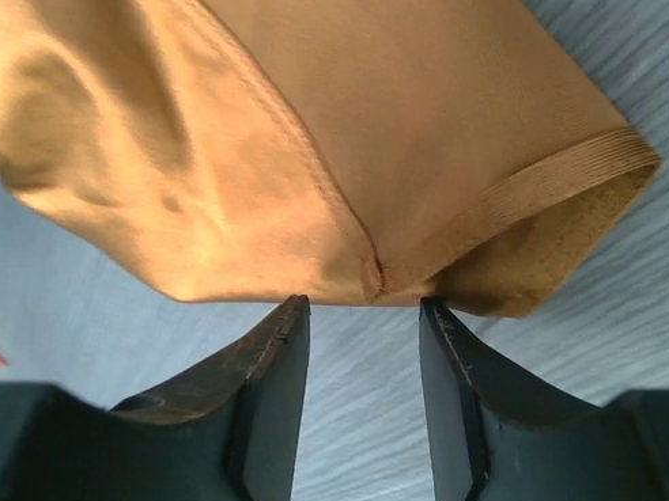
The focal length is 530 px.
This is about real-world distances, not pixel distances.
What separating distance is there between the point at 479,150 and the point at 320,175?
1.69 inches

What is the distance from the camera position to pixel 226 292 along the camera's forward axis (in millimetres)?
191

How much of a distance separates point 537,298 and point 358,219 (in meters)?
0.049

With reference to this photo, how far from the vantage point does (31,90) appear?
0.168 metres

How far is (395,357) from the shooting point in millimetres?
178

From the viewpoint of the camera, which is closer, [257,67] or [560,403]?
[560,403]

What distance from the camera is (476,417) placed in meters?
0.073

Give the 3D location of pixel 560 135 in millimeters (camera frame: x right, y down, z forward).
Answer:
(46, -23, 104)

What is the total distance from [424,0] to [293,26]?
0.111 feet

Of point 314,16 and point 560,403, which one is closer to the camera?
point 560,403

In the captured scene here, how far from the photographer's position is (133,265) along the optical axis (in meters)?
0.206

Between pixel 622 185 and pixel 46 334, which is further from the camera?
pixel 46 334

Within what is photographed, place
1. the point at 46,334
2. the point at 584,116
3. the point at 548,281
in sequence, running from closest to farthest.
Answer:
the point at 584,116, the point at 548,281, the point at 46,334

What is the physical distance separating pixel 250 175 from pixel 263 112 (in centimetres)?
2.1

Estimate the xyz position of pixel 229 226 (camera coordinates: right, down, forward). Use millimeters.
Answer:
(-33, -8, 172)

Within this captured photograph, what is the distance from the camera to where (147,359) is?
28.9 cm

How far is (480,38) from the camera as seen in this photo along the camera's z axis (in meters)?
0.107

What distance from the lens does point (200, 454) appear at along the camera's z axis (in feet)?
0.193

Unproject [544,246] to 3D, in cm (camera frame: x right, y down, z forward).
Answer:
(4.9, -0.1, 12.0)

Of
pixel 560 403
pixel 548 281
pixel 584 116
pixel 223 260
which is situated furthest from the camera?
pixel 223 260

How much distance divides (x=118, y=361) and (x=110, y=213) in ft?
0.484

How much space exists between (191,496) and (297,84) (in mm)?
99

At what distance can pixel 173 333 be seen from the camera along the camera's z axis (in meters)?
0.260
